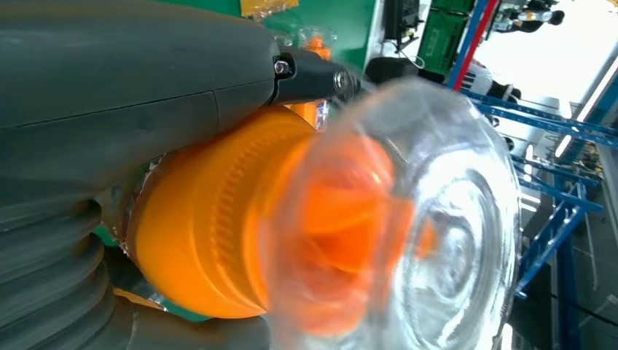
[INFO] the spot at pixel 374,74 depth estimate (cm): 82
